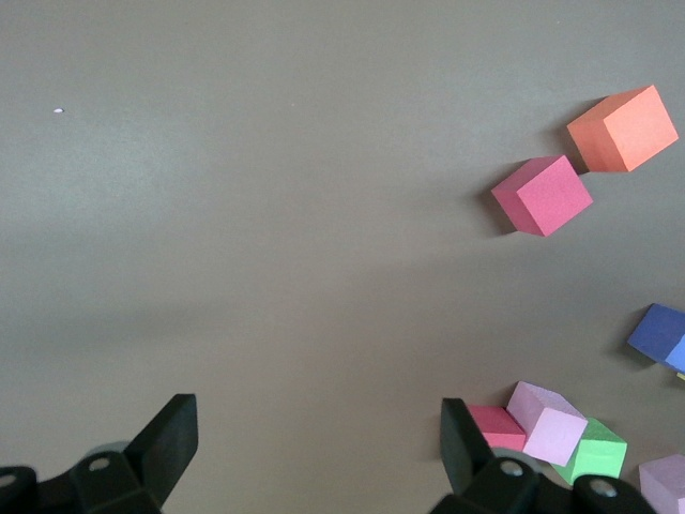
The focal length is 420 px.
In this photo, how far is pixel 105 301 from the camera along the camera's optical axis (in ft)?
1.498

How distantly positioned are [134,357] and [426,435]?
1.202ft

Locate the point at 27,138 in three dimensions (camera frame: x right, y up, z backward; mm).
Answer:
(-323, 124, -417)

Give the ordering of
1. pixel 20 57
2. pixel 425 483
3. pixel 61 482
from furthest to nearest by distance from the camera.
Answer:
pixel 425 483, pixel 20 57, pixel 61 482

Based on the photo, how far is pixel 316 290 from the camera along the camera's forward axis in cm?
47.5

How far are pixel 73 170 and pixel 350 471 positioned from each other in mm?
474

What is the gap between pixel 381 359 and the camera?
0.499 meters

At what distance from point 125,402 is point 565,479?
1.746 feet

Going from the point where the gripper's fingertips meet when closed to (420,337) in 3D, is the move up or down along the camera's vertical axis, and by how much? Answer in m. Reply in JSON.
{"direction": "down", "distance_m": 0.029}

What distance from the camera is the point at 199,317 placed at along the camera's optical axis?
46.9 cm

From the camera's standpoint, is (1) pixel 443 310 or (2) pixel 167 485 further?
(1) pixel 443 310

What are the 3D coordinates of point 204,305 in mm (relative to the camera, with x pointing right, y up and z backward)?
(-159, -50, -467)

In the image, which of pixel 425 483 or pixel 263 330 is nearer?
pixel 263 330

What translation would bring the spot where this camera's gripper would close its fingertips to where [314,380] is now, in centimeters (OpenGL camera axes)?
(-2.8, -8.0, -33.3)

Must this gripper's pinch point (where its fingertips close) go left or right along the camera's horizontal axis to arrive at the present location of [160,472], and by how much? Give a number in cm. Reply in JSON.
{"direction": "left", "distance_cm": 4.4}

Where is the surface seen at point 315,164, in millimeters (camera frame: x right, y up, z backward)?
(-33, 104, -447)

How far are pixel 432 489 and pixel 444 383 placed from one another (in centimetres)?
15.2

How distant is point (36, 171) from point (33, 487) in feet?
1.418

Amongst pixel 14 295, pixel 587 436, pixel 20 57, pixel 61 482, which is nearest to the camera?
pixel 61 482

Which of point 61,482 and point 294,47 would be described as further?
point 294,47

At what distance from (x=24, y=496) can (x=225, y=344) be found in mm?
392

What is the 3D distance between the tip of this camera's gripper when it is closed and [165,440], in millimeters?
61

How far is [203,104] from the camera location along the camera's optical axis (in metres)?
0.425

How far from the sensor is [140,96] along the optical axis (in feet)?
1.371

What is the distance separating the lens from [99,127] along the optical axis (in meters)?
0.420

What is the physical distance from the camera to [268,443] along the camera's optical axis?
0.509 metres

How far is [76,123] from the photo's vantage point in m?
0.418
